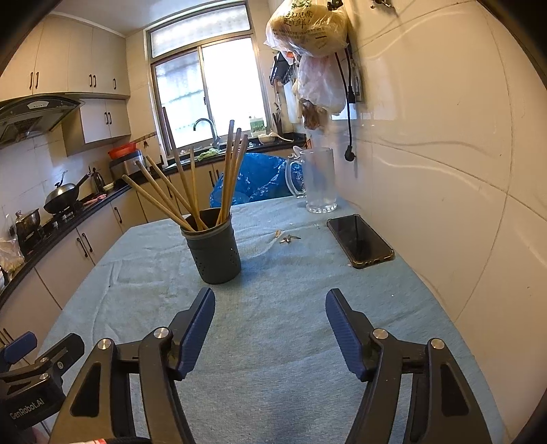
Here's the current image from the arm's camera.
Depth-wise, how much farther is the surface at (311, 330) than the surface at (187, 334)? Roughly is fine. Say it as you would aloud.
fifteen centimetres
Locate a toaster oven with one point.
not visible
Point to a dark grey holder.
(214, 251)
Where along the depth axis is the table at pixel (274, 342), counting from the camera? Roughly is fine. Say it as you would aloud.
twenty-two centimetres
